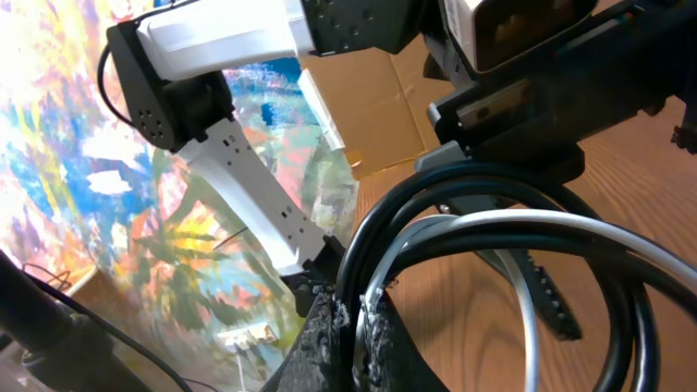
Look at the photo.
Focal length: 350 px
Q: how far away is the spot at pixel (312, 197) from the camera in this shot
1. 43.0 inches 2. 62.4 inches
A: 1.
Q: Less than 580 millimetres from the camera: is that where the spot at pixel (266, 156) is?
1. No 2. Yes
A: 1.
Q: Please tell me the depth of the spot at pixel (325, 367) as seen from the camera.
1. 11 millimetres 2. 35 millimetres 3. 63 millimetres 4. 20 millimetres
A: 3.
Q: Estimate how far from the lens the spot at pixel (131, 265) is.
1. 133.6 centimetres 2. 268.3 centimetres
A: 1.
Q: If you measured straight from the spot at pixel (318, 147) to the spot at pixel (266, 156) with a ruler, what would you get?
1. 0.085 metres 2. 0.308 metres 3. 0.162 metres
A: 3.
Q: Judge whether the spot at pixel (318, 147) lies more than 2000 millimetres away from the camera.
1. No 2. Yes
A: 1.
